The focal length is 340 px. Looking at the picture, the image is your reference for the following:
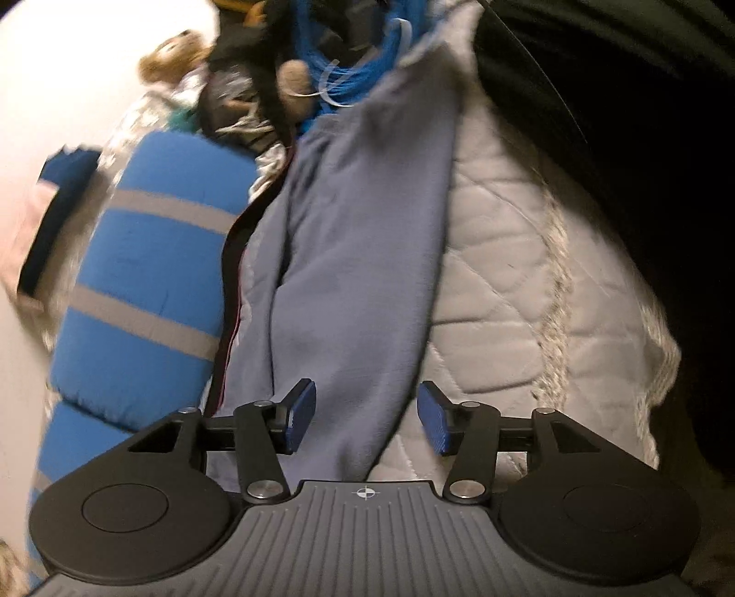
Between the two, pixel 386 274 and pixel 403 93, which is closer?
pixel 386 274

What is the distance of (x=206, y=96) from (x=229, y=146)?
5.03 inches

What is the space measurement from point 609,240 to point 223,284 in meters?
0.53

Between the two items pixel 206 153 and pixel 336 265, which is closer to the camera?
pixel 336 265

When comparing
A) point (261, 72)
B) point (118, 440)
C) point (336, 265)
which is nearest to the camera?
point (336, 265)

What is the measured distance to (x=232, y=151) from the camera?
0.60 meters

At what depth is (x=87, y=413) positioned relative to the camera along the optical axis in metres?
0.46

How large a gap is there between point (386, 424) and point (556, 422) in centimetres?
11.5

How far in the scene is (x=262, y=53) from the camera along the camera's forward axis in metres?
0.51

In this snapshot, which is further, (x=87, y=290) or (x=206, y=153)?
(x=206, y=153)

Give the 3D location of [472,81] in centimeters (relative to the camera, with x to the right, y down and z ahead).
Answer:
(9.1, -19.4, 23.5)

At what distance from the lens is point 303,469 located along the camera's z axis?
0.711ft

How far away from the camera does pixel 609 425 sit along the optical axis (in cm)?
12.0

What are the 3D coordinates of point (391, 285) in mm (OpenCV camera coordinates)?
(16, -15, 221)

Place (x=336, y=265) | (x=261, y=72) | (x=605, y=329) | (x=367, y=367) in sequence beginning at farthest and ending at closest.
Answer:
(x=261, y=72) → (x=336, y=265) → (x=367, y=367) → (x=605, y=329)

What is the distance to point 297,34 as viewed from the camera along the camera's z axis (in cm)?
47.5

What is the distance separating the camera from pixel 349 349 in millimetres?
224

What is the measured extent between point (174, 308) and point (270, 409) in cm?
50.6

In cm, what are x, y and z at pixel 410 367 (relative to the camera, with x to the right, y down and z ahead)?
(2.5, 3.3, 18.9)

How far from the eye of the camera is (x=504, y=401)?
0.501ft

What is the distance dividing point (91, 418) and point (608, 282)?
0.73 metres

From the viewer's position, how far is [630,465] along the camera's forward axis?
2.19 inches

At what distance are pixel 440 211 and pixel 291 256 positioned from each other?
0.21 metres
